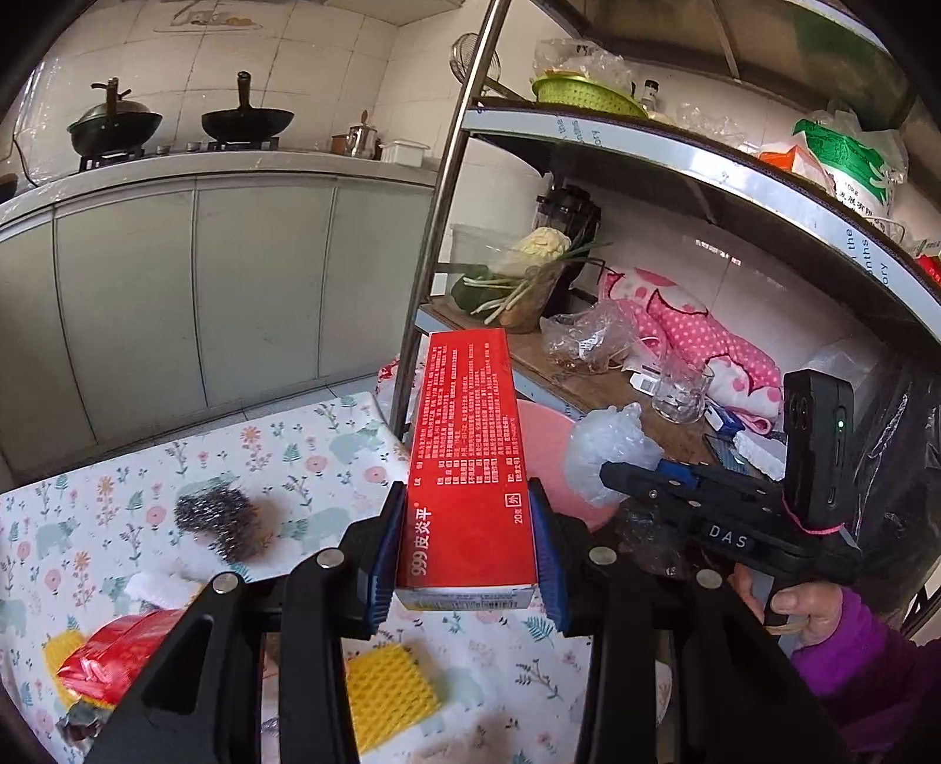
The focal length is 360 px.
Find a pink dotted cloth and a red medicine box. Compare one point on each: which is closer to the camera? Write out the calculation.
Pink dotted cloth: at (668, 314), depth ~ 62.3 cm
Red medicine box: at (465, 555), depth ~ 10.0 cm
Compare the depths: 10.0 < 62.3
Closer to the camera: red medicine box
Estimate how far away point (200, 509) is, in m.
0.204
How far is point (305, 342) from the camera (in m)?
1.044
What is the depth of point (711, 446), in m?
0.451
